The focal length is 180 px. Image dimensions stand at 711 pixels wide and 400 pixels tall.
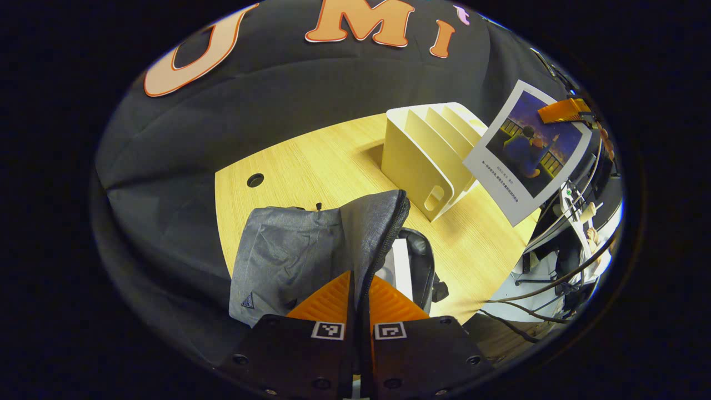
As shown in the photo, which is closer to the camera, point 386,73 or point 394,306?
point 394,306

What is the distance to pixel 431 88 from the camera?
62.5 centimetres

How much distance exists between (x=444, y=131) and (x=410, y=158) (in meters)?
0.17

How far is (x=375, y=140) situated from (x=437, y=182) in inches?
13.60

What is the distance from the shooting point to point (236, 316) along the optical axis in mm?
204

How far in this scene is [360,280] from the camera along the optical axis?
4.60 inches

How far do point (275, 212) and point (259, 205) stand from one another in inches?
3.81

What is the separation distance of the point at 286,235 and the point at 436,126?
19.25 inches

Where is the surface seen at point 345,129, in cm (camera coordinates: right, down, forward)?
(-3.1, -31.8, 62.7)

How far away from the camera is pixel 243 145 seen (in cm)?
47.7

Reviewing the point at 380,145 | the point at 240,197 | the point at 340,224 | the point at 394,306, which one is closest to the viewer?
the point at 394,306

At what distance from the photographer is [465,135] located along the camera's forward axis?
0.41 m

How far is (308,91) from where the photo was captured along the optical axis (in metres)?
0.43

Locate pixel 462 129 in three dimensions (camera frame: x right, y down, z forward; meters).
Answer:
(0.320, -0.244, 0.409)

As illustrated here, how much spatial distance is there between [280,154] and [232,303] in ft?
1.66

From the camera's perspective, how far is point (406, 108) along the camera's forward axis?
1.195ft

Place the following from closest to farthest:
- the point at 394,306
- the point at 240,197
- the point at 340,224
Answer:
the point at 394,306, the point at 340,224, the point at 240,197

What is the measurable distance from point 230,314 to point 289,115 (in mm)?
622

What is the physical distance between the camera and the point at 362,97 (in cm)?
55.9

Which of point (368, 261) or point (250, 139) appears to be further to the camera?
point (250, 139)

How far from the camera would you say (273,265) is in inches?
11.39

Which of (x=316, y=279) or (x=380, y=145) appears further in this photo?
(x=380, y=145)

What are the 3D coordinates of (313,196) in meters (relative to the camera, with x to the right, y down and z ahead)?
(-0.102, -0.016, 0.439)
